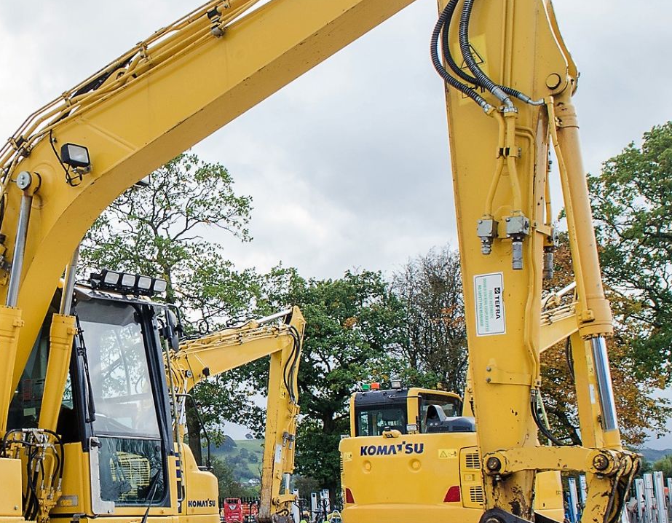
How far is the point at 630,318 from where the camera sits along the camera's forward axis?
42.8 metres

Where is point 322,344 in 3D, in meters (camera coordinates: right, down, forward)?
(-0.48, 2.97, 42.59)

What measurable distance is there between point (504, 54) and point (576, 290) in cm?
143

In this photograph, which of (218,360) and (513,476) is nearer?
(513,476)

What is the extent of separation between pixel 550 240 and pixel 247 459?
4884cm

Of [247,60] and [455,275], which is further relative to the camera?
[455,275]

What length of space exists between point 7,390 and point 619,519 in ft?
15.2

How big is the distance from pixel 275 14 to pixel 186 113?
96 cm

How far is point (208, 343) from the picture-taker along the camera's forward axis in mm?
19652

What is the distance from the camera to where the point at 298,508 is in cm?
4356

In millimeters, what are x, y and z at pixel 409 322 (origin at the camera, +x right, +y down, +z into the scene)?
(2858, 2398, 47028)

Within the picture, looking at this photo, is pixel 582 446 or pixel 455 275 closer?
pixel 582 446

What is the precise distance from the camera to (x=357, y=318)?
4523 cm

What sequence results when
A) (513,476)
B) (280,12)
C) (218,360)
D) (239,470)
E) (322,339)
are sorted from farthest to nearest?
1. (239,470)
2. (322,339)
3. (218,360)
4. (280,12)
5. (513,476)

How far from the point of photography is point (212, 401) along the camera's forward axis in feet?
125

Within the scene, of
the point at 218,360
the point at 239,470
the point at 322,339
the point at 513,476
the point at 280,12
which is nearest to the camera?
the point at 513,476

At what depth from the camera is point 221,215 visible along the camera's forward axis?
120ft

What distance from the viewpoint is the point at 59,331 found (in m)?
8.95

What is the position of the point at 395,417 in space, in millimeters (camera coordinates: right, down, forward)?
(860, 2265, 17363)

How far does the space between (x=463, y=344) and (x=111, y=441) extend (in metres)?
35.9

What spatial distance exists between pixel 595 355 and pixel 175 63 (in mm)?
3713

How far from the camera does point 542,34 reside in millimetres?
7031

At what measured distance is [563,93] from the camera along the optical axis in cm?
698
